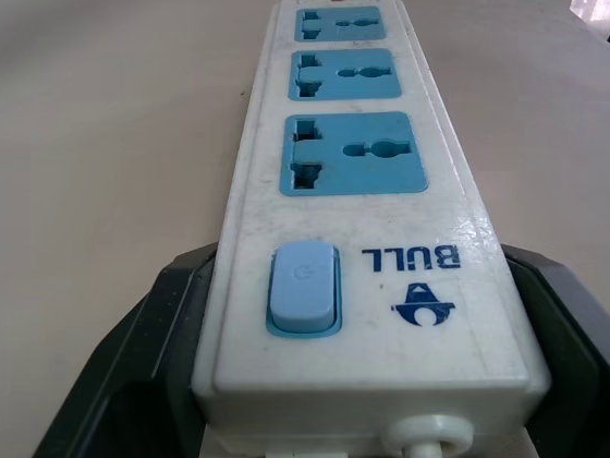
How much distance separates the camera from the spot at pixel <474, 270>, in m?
Approximately 0.075 m.
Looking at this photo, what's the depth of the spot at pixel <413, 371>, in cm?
Approximately 6.5 cm.
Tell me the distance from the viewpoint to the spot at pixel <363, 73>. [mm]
Approximately 132 mm.
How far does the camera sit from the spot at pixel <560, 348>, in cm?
Approximately 6.4 cm.
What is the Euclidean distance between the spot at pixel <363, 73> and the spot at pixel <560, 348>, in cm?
Approximately 9.8 cm.
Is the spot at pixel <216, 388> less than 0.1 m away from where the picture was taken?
Yes.
